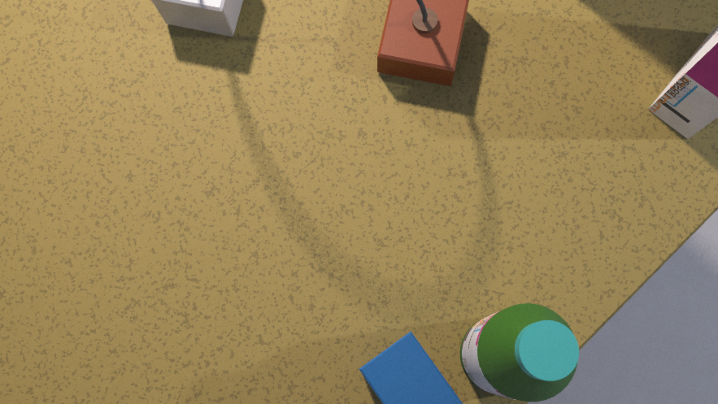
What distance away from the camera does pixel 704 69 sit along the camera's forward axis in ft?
1.585

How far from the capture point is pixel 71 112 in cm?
58.5

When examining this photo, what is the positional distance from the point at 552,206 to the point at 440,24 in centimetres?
16.0

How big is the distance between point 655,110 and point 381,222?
8.87 inches

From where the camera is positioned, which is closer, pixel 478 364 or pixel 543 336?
pixel 543 336

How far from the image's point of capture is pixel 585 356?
1.331 m

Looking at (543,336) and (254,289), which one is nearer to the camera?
(543,336)

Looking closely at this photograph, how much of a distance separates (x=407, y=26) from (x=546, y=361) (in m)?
0.286

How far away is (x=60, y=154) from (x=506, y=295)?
1.174 feet

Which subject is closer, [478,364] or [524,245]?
[478,364]

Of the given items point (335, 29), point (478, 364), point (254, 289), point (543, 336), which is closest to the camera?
point (543, 336)

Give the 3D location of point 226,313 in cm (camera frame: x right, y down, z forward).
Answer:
(-9.8, 8.2, 54.8)

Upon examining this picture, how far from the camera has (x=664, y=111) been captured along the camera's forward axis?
557 mm

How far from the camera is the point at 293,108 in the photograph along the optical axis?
1.905ft

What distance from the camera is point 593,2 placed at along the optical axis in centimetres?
59.2

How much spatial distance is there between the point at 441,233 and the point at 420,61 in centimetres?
12.9

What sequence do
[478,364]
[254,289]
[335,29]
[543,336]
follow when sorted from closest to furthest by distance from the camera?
[543,336], [478,364], [254,289], [335,29]

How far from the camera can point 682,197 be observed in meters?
0.557

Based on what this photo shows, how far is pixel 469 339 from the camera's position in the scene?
19.29 inches

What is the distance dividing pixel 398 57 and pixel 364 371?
0.749ft

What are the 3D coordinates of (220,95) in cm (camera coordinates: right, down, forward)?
(-10.9, -8.4, 58.5)

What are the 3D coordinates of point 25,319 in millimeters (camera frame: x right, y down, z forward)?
(-247, 87, 551)

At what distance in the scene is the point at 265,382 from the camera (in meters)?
0.537
